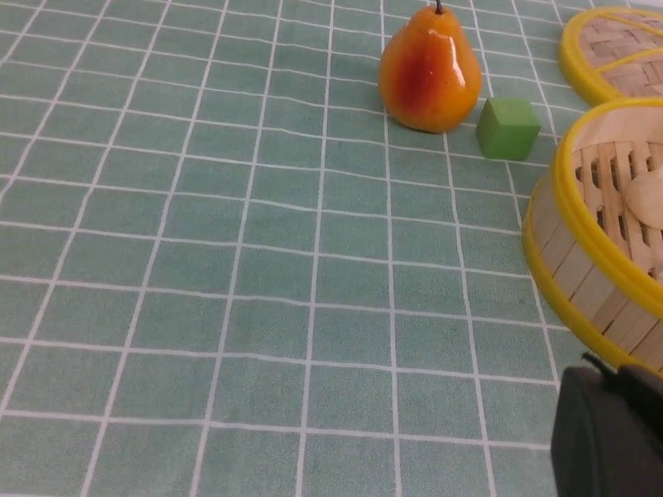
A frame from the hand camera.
(1) Let me know the depth of the surface at (x=88, y=291). Use meters.
Solution: Its depth is about 0.353 m.
(2) Let me know the depth of the surface at (x=429, y=437). Use meters.
Solution: Its depth is about 0.319 m.
(3) Let me know the depth of the surface at (x=484, y=148). Use meters.
Solution: Its depth is about 0.479 m.
(4) Let me know the depth of the surface at (x=412, y=27). Use meters.
Solution: Its depth is about 0.449 m.
(5) Let me know the depth of the surface at (x=231, y=213). Use meters.
Solution: Its depth is about 0.406 m.
